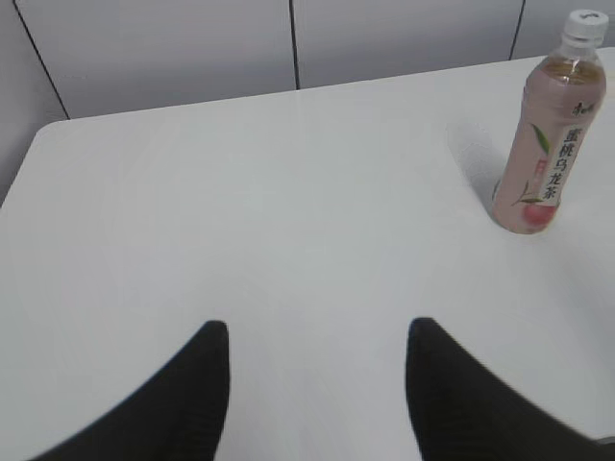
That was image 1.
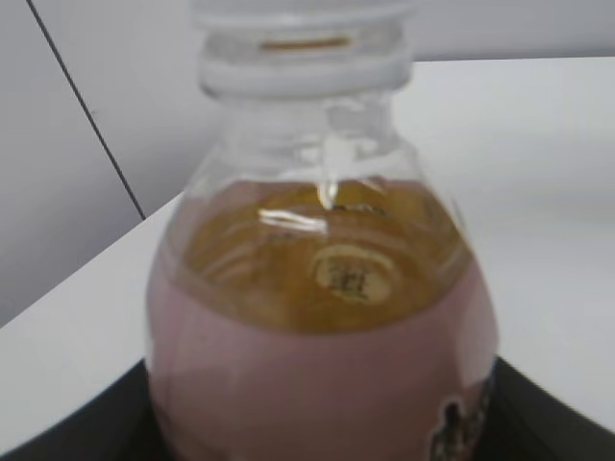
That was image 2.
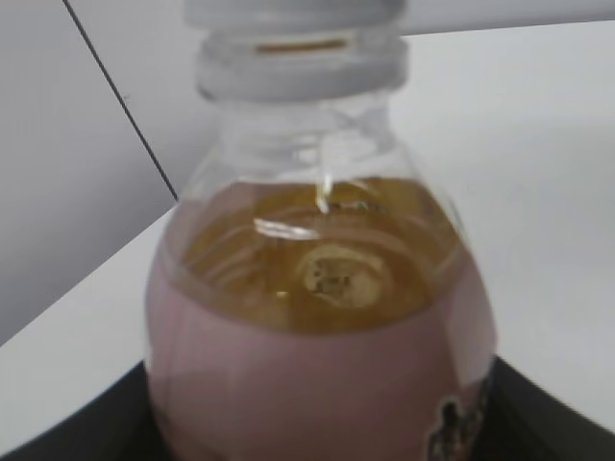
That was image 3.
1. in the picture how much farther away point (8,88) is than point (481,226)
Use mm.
93 mm
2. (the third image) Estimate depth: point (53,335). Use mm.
349 mm
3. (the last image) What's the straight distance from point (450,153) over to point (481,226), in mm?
96 mm
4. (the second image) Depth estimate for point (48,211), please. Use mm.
464 mm
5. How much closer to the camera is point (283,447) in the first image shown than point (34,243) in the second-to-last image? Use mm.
113 mm
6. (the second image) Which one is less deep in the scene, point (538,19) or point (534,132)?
point (534,132)
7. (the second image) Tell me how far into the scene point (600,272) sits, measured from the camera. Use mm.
268 mm
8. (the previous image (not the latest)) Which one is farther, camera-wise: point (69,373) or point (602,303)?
point (69,373)
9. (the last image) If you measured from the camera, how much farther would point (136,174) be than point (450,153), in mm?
131 mm
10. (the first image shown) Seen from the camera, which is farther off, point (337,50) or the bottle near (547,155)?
point (337,50)
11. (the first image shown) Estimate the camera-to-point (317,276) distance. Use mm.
460 mm
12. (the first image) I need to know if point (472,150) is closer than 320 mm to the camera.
no
